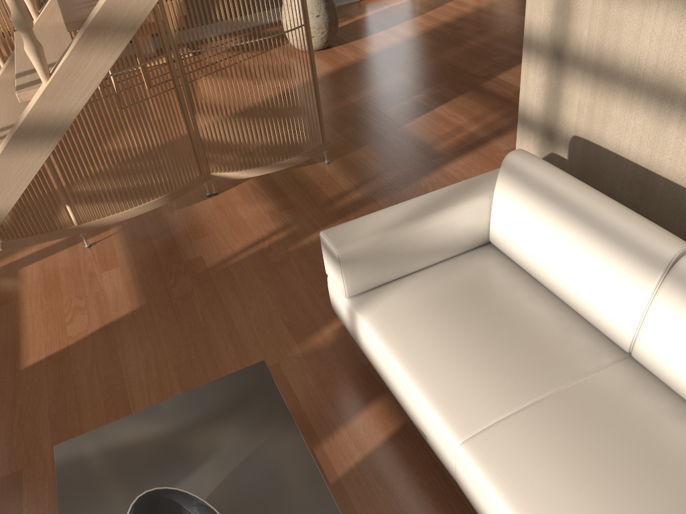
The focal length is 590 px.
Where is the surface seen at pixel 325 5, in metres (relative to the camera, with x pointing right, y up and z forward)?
(-0.16, 2.22, 5.24)

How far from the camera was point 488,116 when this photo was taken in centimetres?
403

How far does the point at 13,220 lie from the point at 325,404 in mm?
2003

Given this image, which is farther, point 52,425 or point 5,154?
point 52,425

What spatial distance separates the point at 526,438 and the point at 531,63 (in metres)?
1.59

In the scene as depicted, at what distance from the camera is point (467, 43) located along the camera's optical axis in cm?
523

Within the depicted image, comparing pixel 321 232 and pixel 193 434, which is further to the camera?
pixel 321 232

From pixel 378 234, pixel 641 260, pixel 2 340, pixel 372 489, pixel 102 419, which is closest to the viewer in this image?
pixel 641 260

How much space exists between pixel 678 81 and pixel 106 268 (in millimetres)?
2680

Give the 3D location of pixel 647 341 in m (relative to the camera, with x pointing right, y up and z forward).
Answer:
(0.86, -0.24, 1.67)

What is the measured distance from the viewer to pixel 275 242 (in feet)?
10.3

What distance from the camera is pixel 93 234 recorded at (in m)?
3.39

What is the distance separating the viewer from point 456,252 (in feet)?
7.32

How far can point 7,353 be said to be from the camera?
2665mm

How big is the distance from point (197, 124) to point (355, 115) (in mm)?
1354

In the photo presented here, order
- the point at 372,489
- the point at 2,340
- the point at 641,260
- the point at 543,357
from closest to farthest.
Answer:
1. the point at 641,260
2. the point at 543,357
3. the point at 372,489
4. the point at 2,340

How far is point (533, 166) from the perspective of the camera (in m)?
2.02

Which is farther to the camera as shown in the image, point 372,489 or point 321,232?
point 321,232

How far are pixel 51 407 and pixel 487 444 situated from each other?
1.75 m

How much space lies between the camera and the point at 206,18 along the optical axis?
6.21 meters

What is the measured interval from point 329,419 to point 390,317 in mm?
478

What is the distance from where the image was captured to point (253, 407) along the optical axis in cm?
188

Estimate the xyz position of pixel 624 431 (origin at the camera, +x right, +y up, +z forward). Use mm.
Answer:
(736, -456, 1552)
